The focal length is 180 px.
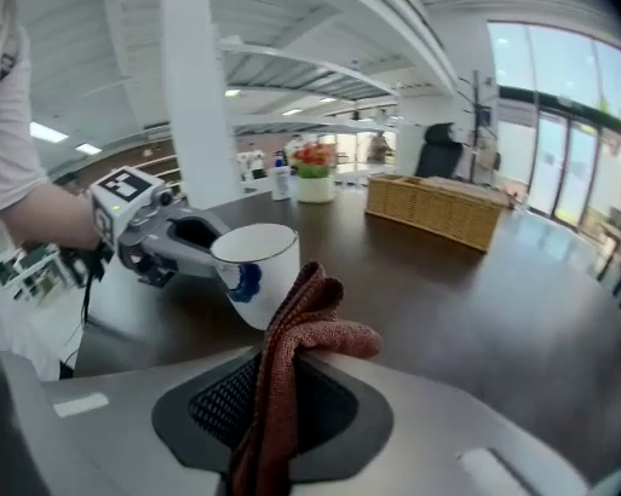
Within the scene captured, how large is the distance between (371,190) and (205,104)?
2.604 ft

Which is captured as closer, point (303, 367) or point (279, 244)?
point (303, 367)

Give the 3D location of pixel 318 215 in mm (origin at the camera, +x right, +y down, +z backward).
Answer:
(23, -84, -480)

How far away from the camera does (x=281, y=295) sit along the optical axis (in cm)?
15.1

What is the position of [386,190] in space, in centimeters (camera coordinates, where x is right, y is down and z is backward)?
(18.3, -13.6, -42.1)

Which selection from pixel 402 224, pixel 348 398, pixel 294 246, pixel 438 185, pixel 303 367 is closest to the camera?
pixel 348 398

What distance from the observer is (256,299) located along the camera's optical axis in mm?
143

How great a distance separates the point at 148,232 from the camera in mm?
156

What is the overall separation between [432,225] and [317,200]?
33.8 cm

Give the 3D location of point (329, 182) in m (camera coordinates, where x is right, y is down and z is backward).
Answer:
(0.064, -0.210, -0.572)

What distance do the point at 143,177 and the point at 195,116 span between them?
0.739 meters

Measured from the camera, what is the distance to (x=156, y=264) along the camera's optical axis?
16.4 cm

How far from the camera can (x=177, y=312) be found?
0.193 meters

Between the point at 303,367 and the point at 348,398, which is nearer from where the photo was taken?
the point at 348,398

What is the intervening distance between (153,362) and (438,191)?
52.3 cm

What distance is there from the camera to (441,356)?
0.471 ft

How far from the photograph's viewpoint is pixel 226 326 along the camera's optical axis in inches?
7.06

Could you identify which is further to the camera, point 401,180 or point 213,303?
point 401,180

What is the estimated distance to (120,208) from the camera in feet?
0.416

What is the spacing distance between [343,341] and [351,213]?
422 millimetres

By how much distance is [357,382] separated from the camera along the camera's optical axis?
0.211 feet

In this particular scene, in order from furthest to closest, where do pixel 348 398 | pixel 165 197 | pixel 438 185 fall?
pixel 438 185
pixel 165 197
pixel 348 398

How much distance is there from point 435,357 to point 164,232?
31.1cm
